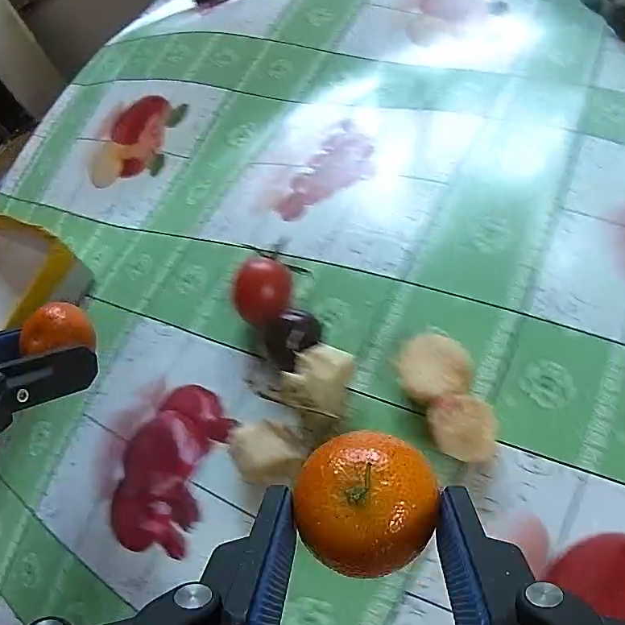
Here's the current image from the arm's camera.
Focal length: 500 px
**Question:** teleop here, will the red tomato at (261,288) fit between the pads at 0.017 metres open?
**Answer:** No.

